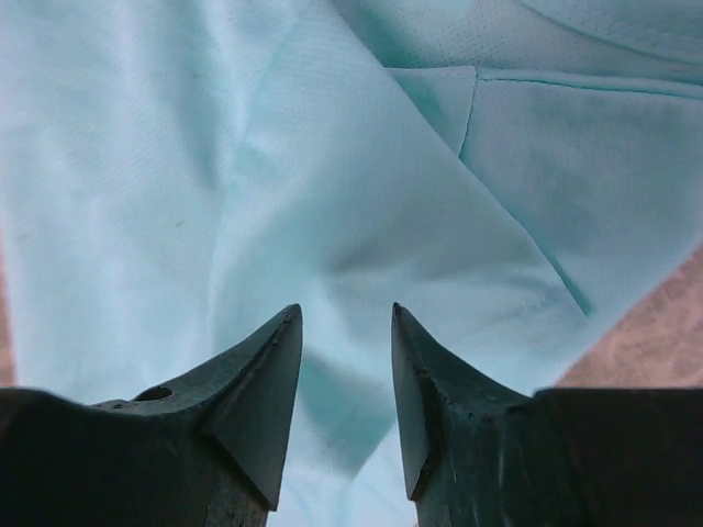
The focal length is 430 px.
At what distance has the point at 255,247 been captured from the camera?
0.14 metres

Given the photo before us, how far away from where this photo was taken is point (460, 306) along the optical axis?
156mm

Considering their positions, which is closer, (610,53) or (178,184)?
(610,53)

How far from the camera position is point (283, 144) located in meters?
0.12

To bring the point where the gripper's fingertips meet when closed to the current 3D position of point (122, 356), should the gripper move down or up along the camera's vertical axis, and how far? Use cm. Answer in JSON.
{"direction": "down", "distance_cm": 2.8}

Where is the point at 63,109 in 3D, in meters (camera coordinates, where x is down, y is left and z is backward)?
(-0.052, 0.102, -0.146)

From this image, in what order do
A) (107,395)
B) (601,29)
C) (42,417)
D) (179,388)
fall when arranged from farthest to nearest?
(107,395) → (601,29) → (179,388) → (42,417)

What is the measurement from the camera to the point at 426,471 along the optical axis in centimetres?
6.9

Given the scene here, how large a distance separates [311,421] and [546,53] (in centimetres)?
15.1

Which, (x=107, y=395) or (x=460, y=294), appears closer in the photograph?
(x=460, y=294)

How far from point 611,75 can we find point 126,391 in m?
0.25

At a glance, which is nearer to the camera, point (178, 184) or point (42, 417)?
point (42, 417)

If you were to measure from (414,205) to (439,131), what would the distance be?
23 mm

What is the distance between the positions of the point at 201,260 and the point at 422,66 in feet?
0.36

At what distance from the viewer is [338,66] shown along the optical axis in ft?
0.37

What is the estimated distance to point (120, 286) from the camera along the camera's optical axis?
0.19m

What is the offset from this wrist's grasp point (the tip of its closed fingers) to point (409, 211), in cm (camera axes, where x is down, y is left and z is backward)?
(-3.4, -2.0, 1.8)

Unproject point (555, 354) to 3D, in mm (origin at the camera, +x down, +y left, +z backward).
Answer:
(35, -74, -163)

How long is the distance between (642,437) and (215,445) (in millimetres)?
55

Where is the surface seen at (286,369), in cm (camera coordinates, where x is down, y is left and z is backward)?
(3.0, 2.0, -11.9)

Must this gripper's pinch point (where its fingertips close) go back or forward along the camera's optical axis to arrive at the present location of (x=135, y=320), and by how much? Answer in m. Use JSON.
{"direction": "forward", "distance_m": 0.046}

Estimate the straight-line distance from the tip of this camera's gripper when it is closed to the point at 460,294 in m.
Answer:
0.04

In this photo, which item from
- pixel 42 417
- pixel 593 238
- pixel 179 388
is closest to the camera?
pixel 42 417

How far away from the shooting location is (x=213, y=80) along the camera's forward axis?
13.6 cm

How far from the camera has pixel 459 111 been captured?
13.2 centimetres

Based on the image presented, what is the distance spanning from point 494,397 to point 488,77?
0.10m

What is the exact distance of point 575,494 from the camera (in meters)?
0.03
